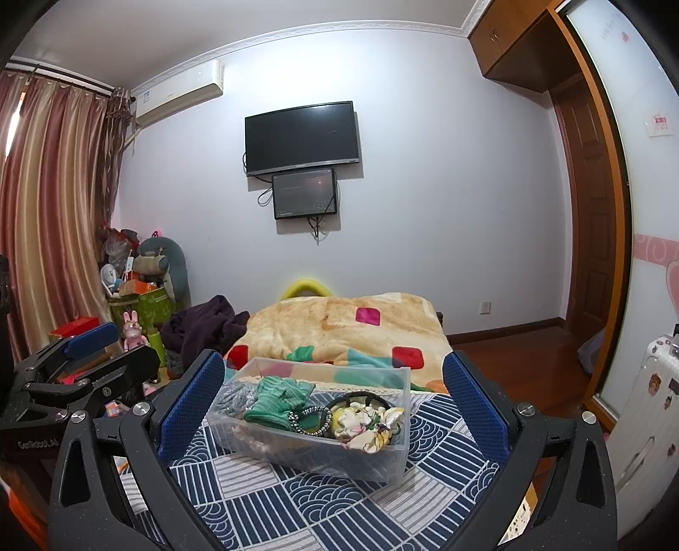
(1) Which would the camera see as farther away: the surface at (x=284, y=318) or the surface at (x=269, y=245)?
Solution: the surface at (x=269, y=245)
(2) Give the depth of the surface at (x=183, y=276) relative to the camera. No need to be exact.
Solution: 1.6 m
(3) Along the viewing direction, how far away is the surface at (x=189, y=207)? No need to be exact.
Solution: 1.6 m
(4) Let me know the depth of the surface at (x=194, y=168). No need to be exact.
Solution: 1.6 m
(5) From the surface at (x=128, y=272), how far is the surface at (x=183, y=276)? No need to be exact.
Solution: 0.4 m
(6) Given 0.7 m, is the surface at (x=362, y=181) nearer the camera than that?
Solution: no
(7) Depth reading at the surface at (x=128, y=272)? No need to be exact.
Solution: 1.4 m
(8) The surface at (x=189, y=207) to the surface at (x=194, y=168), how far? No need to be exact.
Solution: 0.3 m
